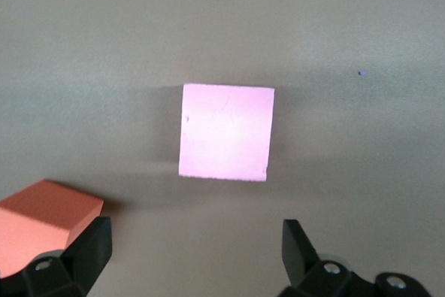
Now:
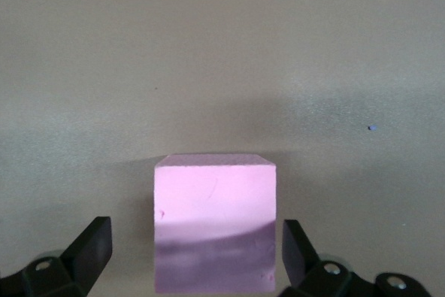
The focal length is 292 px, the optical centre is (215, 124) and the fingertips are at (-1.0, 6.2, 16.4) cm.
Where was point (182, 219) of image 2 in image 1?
[201, 124]
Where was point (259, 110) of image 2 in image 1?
[268, 52]
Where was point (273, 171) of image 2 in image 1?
[272, 93]
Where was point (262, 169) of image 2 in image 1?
[264, 91]
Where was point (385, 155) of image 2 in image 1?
[371, 96]
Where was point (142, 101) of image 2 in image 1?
[172, 38]
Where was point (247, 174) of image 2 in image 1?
[252, 94]
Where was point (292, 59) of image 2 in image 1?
[300, 9]
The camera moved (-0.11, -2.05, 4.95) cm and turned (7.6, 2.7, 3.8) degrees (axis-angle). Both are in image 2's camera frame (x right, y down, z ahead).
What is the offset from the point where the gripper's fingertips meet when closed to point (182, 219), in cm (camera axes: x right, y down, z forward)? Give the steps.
Same point in image 1: (201, 124)
Lens distortion: small
Without the rotation = (201, 124) rotated by (-7.6, -2.7, -3.8) degrees = (188, 164)
Shift in y = 164 - 219 = -55 px
Pixels from centre = 164 - 124 = 40 px
Depth = (focal length × move down - pixels from centre × move ahead) / shift = (292 × (-2.05) - 40 × 4.95) / (-55) = (-598.6 - 198) / (-55) = -796.6 / (-55) = 14.5 cm
Right of the camera = (x - centre x) × depth / focal length = (182 - 215) × 14.5 / 292 = -1.6 cm
Down from the camera = (y - centre y) × depth / focal length = (219 - 124) × 14.5 / 292 = 4.7 cm
From the fingertips = (right, down, depth) - fingertips = (-1.6, 4.7, 14.5) - (-1.0, 6.2, 16.4) = (-0.6, -1.5, -1.9) cm
Is that point where the fingertips would close? maybe
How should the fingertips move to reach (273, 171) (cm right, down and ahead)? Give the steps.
Same point in image 1: (272, 93)
Lens distortion: small
Without the rotation = (272, 93) rotated by (-7.6, -2.7, -3.8) degrees = (257, 129)
Shift in y = 129 - 171 = -42 px
Pixels from centre = 129 - 124 = 5 px
Depth = (focal length × move down - pixels from centre × move ahead) / shift = (292 × (-2.05) - 5 × 4.95) / (-42) = (-598.6 - 24.75) / (-42) = -623.35 / (-42) = 14.8 cm
Right of the camera = (x - centre x) × depth / focal length = (273 - 215) × 14.8 / 292 = 2.9 cm
Down from the camera = (y - centre y) × depth / focal length = (171 - 124) × 14.8 / 292 = 2.4 cm
From the fingertips = (right, down, depth) - fingertips = (2.9, 2.4, 14.8) - (-1.0, 6.2, 16.4) = (3.9, -3.8, -1.6) cm
Is that point where the fingertips would close? no
